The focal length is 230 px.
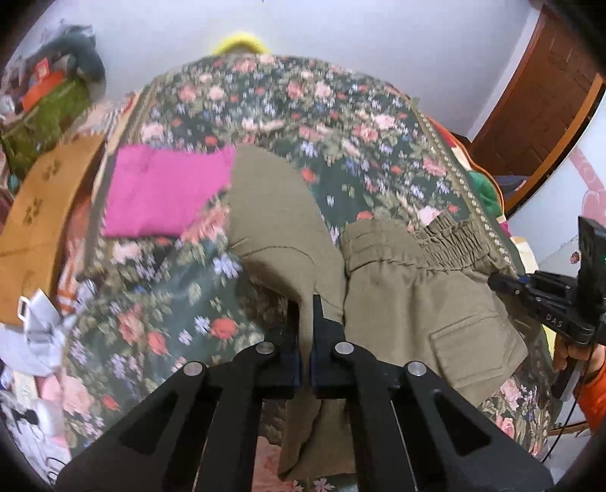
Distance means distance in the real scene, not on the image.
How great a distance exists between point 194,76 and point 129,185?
1.153 feet

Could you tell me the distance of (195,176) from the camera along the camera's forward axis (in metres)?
0.338

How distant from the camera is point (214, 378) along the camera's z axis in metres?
0.064

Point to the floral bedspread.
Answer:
[341,125]

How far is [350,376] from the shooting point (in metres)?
0.069

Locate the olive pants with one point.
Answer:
(412, 298)

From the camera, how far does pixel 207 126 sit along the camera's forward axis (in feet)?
1.333

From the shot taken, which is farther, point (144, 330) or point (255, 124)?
point (255, 124)

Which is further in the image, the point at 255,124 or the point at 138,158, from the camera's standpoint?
the point at 255,124

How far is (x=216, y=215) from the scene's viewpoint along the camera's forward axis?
0.227 meters

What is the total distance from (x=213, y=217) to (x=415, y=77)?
176.5 cm

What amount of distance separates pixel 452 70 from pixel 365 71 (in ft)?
2.473

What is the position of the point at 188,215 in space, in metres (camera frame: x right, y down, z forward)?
(-0.167, -0.042, 0.306)

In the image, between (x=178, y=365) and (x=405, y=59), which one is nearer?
(x=178, y=365)

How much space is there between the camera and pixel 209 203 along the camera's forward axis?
0.253 m

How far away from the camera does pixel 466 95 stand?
1329mm

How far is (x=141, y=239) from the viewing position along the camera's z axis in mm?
270

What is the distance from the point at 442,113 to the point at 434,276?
6.800ft

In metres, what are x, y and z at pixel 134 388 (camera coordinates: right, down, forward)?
(-0.158, 0.134, 0.142)
